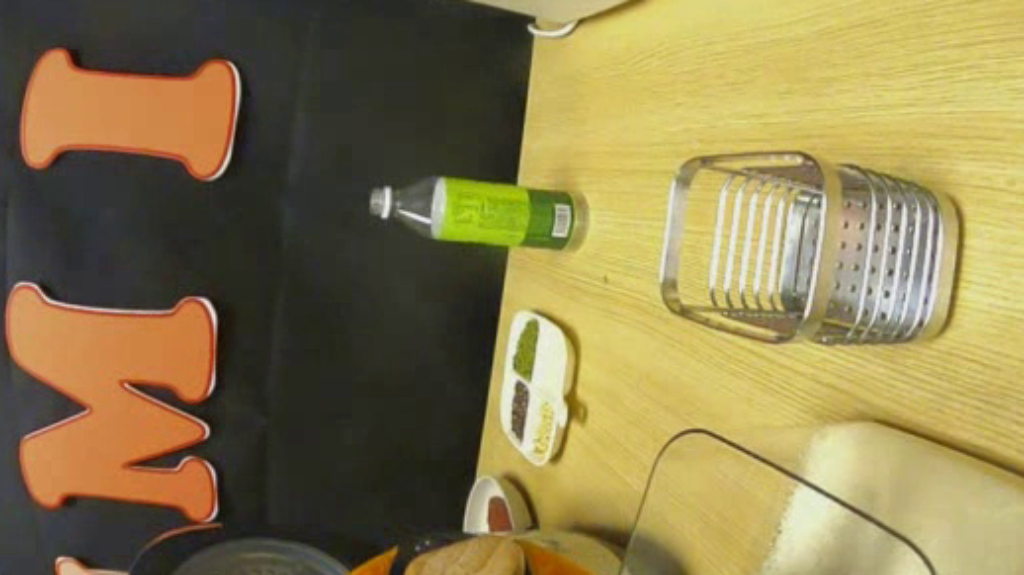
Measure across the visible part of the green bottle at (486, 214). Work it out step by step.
Real size ≈ 19.8 cm
Opposite edges: (370, 200), (578, 225)
Size in pixels = √((578 − 370)² + (225 − 200)²) = 209 px
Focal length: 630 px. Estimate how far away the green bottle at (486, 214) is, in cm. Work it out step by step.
Depth = focal length × real size / size in pixels = 630 × 19.8 / 209 = 59.7 cm
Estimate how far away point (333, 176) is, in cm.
78.0
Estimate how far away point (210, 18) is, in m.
0.701
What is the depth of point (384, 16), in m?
0.751
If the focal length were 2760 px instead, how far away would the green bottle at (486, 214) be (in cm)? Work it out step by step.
Depth = focal length × real size / size in pixels = 2760 × 19.8 / 209 = 261.5 cm
